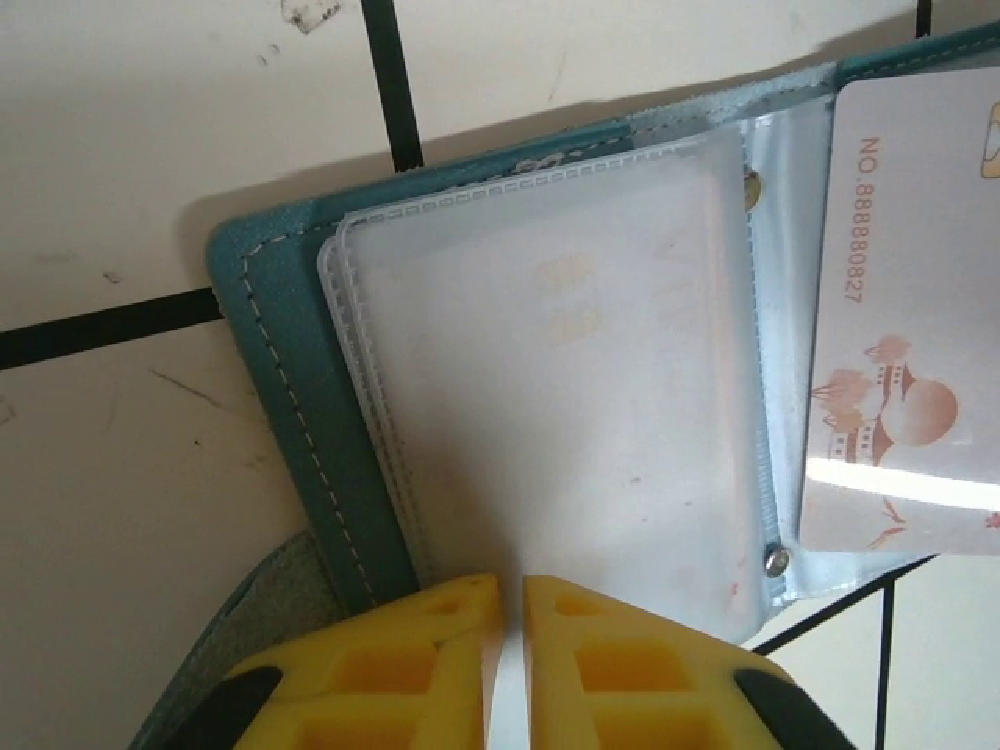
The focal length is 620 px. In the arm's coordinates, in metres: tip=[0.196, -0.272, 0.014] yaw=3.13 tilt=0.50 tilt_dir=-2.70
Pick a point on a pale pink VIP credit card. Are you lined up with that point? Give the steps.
Pale pink VIP credit card: at (903, 410)
Spot straight below the gripper: (486, 580)
Offset right in the picture ≈ 0.073 m
Offset up in the picture ≈ 0.024 m
Picture right, in the arm's axes = (cos(yaw), sin(yaw)) = (cos(3.13), sin(3.13)) = (-1.000, 0.012)
Picture up, in the arm's axes = (-sin(yaw), cos(yaw)) = (-0.012, -1.000)
Move = offset right × picture right + offset up × picture up = 0.073 × (-1.000, 0.012) + 0.024 × (-0.012, -1.000) = (-0.073, -0.023) m
New position = tip + move = (0.196, -0.272) + (-0.073, -0.023) = (0.123, -0.295) m
Distance to move = √((-0.073)² + (-0.023)²) = 0.077 m
Lined up (within 0.02 m)? 0.077 ≥ 0.02, so no
